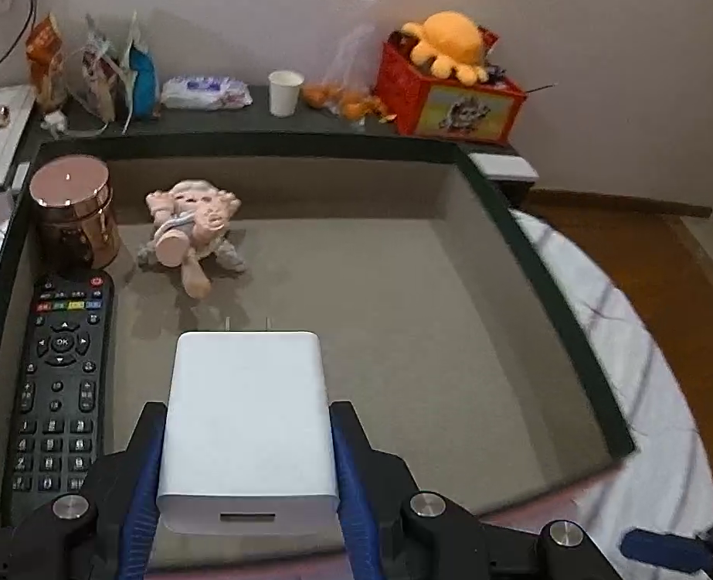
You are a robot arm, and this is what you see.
### Is the point at x=405, y=127 or is the point at x=49, y=237 the farther one from the camera?
point at x=405, y=127

### Is the point at x=360, y=130 farther from the camera than the point at x=173, y=455? Answer yes or no.
yes

### Report the depth value at the point at x=238, y=173. In centimeters, please. No need to be exact.
28

### Which one is deeper in the image, the point at x=607, y=246 or the point at x=242, y=18?
point at x=607, y=246

### Please give distance of the point at x=360, y=130 from the point at x=242, y=18. In centimeters, please. No need to be exact.
37

